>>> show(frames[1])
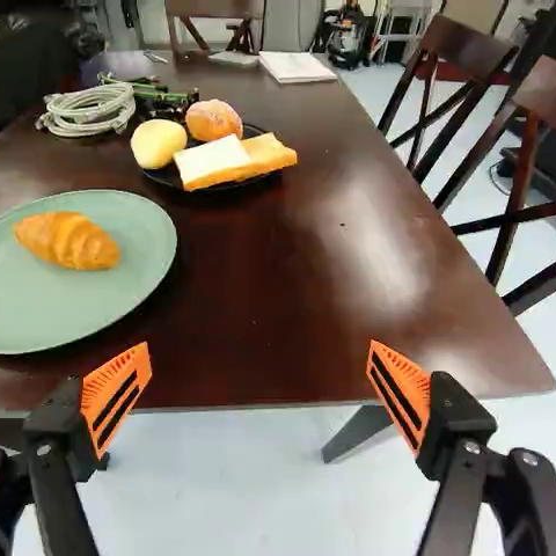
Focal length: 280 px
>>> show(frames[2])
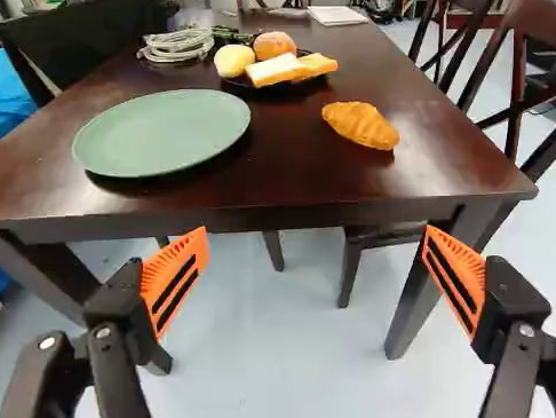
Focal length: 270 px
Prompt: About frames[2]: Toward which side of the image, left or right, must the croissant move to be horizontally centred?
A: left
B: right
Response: A

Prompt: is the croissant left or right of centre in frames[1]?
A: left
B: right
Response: A

